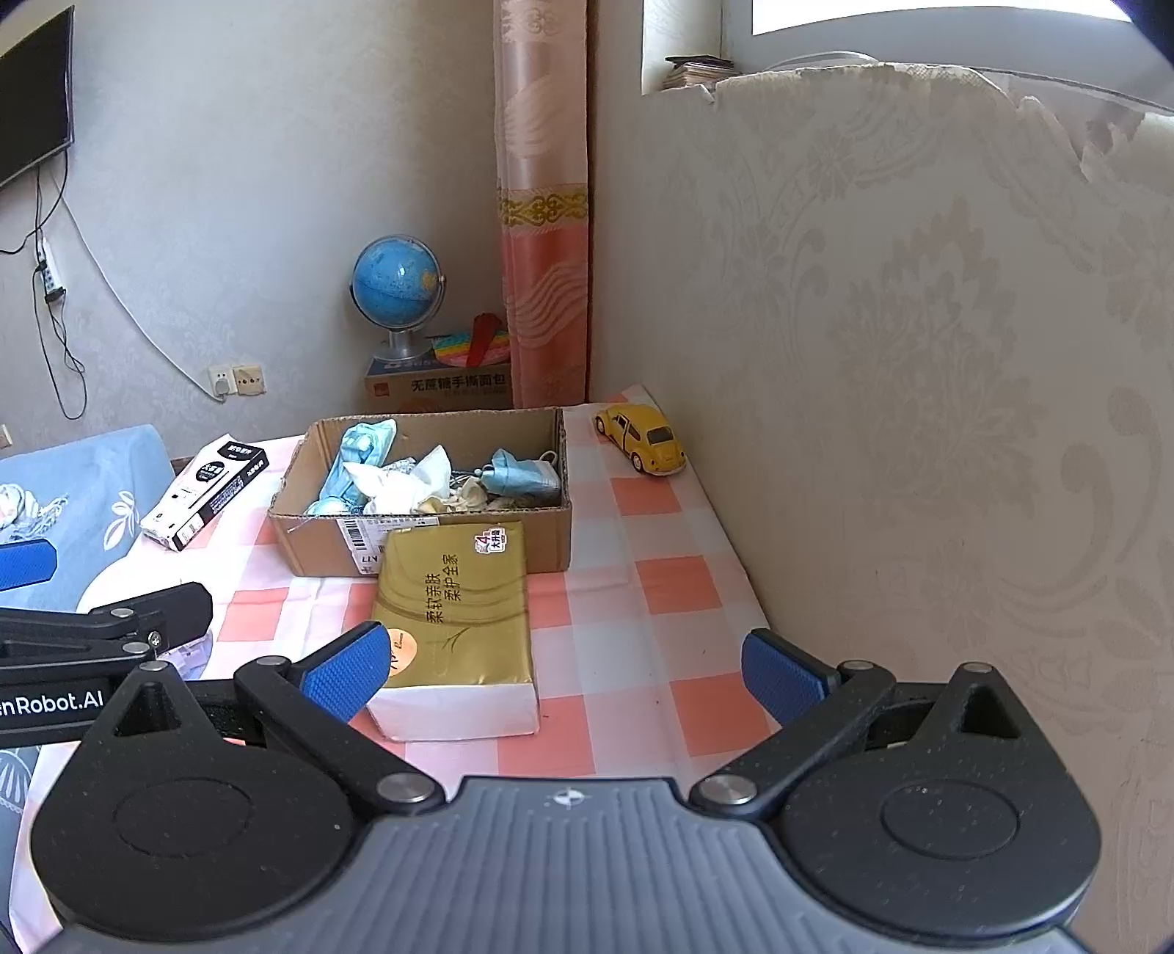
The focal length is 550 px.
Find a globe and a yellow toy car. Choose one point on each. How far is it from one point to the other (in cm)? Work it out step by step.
Globe: at (397, 282), depth ≈ 105.1 cm
Yellow toy car: at (637, 428), depth ≈ 51.3 cm
Gap across the image ≈ 58.0 cm
Depth gap = 105.1 − 51.3 = 53.8 cm
Distance = √(gap across the image² + depth gap²) = √(58.0² + 53.8²) = 79.1 cm
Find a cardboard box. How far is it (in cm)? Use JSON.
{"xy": [320, 544], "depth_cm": 38.0}
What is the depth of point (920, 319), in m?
0.200
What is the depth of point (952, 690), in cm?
7.0
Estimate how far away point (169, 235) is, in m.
1.005
